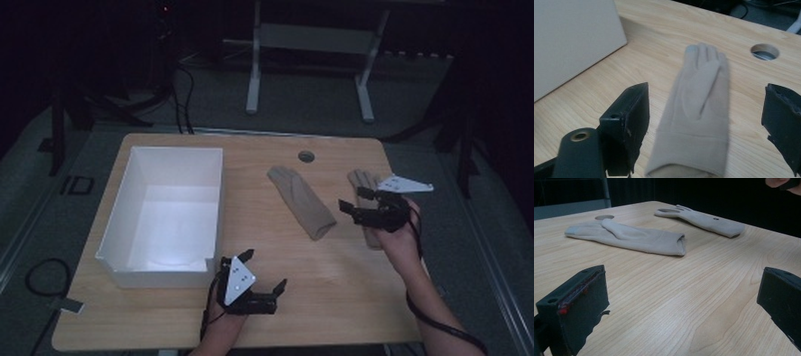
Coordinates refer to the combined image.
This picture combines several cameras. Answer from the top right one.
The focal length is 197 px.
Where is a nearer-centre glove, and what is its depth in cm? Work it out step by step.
Location: (699, 111)
Endpoints: (664, 108), (728, 128)
Span in the image = √((728 − 664)² + (128 − 108)²) = 67 px
Physical span ≈ 9.3 cm
Distance from the camera = focal length × physical span / span in the image = 197 × 9.3 / 67 = 27.3 cm
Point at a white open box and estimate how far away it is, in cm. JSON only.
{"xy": [550, 38], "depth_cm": 28.3}
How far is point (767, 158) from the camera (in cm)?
22.0
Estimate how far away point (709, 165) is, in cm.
21.8
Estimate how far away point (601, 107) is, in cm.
28.9
